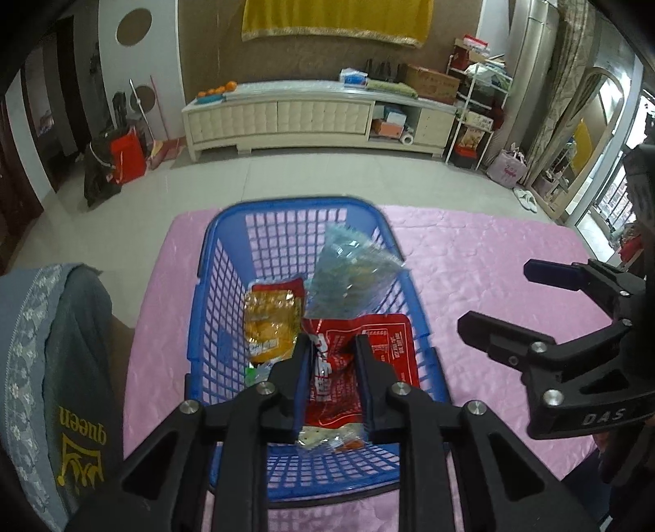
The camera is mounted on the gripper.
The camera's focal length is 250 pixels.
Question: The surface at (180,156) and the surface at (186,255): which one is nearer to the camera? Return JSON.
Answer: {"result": "surface at (186,255)"}

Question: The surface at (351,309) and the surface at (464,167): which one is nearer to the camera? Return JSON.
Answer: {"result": "surface at (351,309)"}

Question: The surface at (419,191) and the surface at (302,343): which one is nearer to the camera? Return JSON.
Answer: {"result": "surface at (302,343)"}

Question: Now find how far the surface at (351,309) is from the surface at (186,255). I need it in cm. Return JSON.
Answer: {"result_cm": 28.2}

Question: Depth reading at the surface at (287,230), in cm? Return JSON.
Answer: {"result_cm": 27.2}

